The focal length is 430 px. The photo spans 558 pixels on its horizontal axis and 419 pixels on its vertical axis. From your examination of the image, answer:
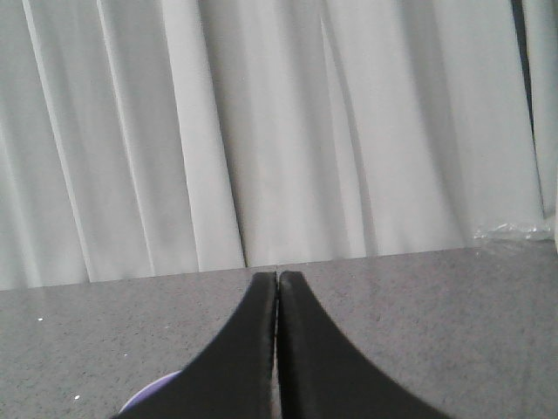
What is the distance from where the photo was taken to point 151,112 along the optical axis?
80.0 cm

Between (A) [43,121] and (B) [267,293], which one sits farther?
(A) [43,121]

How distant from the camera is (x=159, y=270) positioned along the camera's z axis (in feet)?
2.857

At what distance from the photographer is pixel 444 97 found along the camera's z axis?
0.772 meters

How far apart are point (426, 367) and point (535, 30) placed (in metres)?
0.546

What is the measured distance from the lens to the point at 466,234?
0.811 m

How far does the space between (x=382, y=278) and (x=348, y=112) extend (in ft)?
0.982

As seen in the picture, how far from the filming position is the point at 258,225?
0.846 m

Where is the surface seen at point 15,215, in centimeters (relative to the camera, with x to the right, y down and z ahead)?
(-53.1, 3.9, 88.5)

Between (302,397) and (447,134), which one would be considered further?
(447,134)

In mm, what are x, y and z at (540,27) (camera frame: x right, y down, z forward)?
(409, -263, 685)

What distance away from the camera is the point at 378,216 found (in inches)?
32.34

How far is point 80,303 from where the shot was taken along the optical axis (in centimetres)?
80.0

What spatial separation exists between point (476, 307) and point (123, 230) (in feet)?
2.108

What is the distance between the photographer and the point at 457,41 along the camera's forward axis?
0.748 meters

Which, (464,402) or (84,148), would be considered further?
(84,148)

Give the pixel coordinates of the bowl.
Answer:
[149,391]

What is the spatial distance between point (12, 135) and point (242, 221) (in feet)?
1.500
